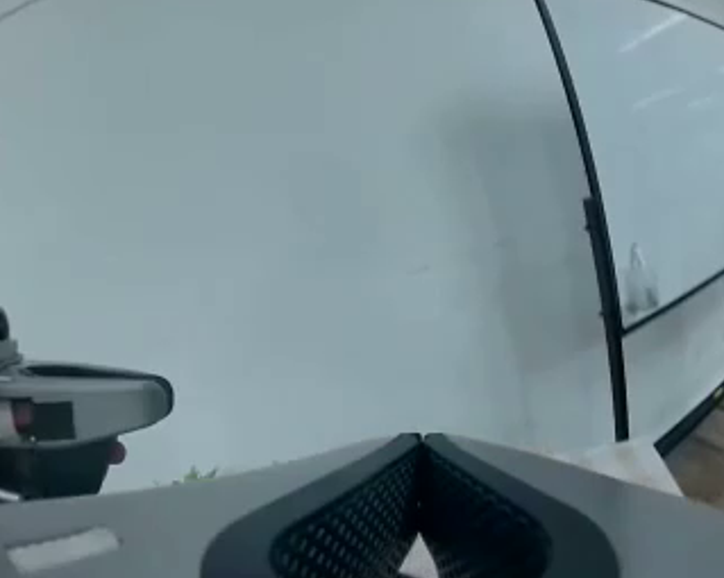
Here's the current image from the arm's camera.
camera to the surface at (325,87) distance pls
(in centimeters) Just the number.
76.7
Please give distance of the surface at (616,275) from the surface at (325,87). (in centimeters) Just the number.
80.4
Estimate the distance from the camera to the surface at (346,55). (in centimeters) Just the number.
76.5
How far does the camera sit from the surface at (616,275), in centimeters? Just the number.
60.1
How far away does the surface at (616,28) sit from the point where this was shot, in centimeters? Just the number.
55.9
